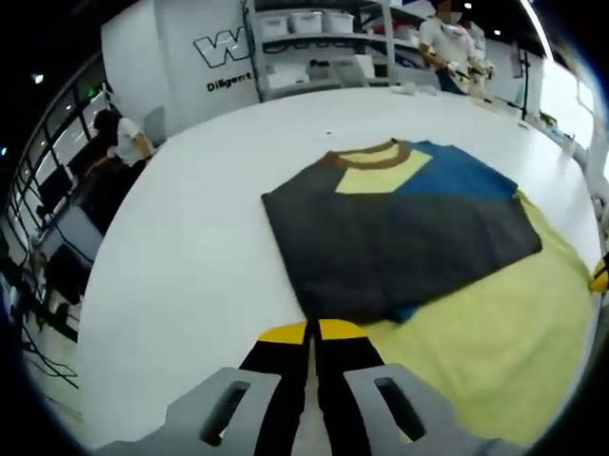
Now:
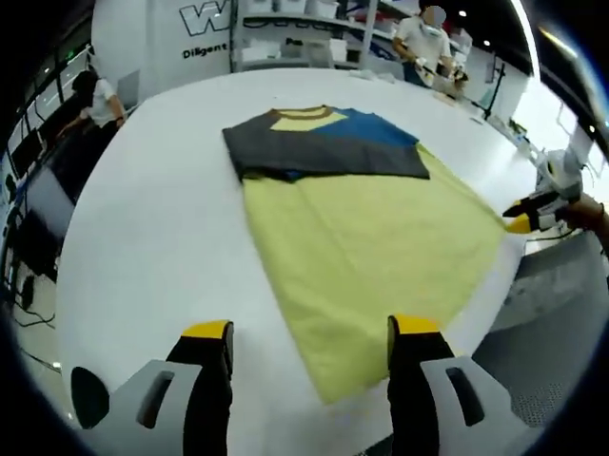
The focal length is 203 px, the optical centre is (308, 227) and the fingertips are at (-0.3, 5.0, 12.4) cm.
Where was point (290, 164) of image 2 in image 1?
[398, 288]
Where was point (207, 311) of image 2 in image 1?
out of view
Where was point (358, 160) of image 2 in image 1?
[478, 245]
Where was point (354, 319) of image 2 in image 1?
out of view
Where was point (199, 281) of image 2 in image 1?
out of view
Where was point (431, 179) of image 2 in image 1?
[543, 248]
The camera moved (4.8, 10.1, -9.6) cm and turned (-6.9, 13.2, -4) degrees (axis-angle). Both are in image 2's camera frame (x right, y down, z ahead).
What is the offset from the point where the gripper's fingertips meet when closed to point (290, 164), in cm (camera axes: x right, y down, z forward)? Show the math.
In image 1: (398, 288)
Lens distortion: small
Without the rotation = (398, 288) rotated by (6.9, -13.2, 4) degrees = (342, 263)
Disparity in y = 263 - 164 = 99 px
Pixels from centre = 263 - 227 = 36 px
Depth = (focal length · move down - pixels from centre · move ahead) / disparity = (203 · 10.1 - 36 · (-9.6)) / 99 = (2050.3 - (-345.6)) / 99 = 2395.9 / 99 = 24.2 cm
Right of the camera ≈ -2.3 cm
Down from the camera ≈ -7.8 cm
Offset = (right, down, depth) - fingertips = (-2.3, -7.8, 24.2) - (-0.3, 5.0, 12.4) = (-2.0, -12.8, 11.8) cm
Between the fingers? no
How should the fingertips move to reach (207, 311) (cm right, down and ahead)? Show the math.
In image 1: out of view, so can't triangulate
Estimated depth ≈ 13.3 cm
Right of the camera ≈ -7.8 cm
Down from the camera ≈ 6.5 cm
Offset = (right, down, depth) - fingertips = (-7.8, 6.5, 13.3) - (-0.3, 5.0, 12.4) = (-7.5, 1.5, 0.9) cm
Between the fingers? no
